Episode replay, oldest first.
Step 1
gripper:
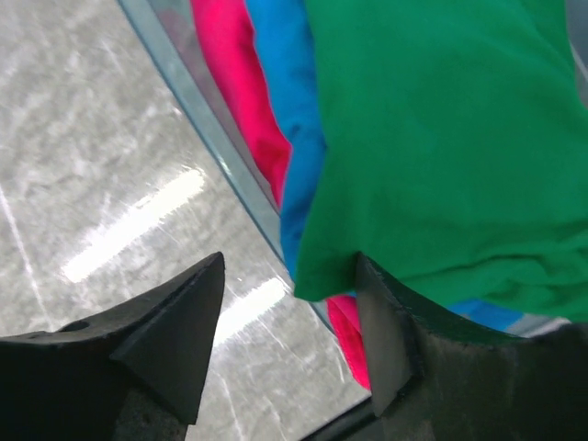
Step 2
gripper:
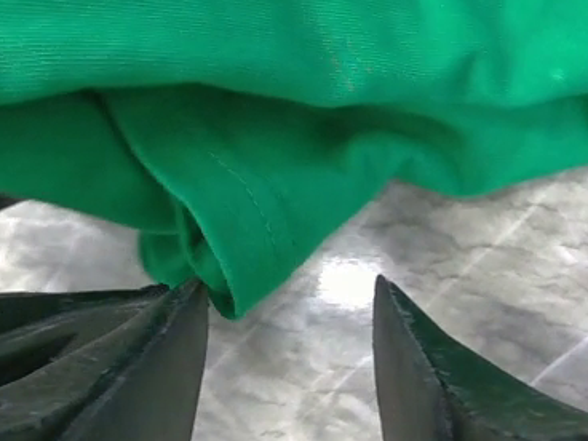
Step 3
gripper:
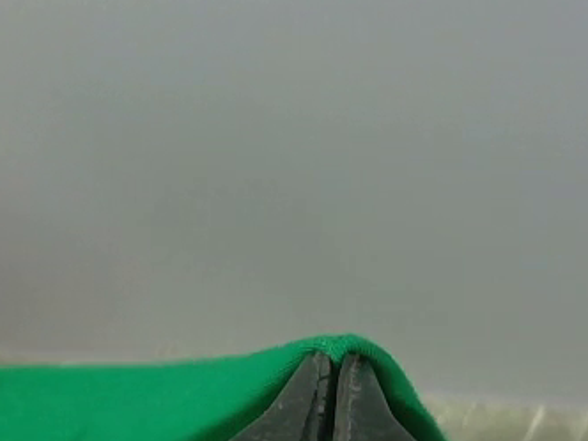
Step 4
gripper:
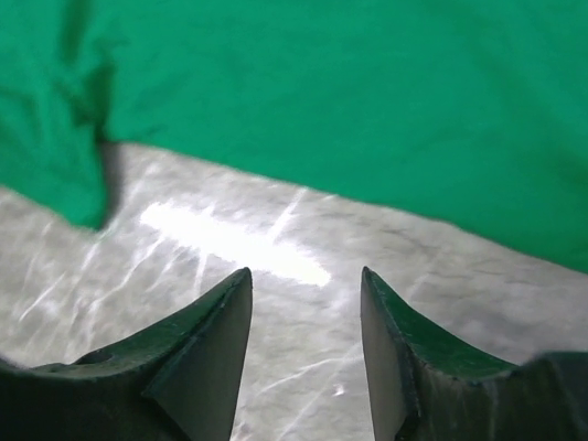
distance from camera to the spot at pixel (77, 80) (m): 0.253
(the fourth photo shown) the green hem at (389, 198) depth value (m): 0.212
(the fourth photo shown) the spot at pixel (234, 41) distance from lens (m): 0.233
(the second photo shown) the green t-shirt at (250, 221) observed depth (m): 0.145
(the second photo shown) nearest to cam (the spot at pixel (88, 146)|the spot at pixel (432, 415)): spot at pixel (432, 415)
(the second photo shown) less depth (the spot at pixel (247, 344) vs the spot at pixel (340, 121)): spot at pixel (340, 121)
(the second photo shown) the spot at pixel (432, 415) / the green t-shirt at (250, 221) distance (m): 0.079
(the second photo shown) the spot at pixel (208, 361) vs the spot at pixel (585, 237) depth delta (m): 0.056
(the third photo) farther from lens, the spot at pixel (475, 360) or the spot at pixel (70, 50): spot at pixel (475, 360)
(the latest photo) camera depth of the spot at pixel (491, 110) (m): 0.194
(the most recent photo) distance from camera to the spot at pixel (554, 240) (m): 0.187
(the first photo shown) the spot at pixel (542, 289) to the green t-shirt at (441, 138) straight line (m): 0.109
